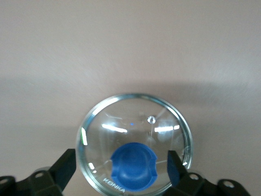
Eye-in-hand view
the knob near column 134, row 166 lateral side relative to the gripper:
Right.
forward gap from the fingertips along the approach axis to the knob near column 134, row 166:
0.6 in.
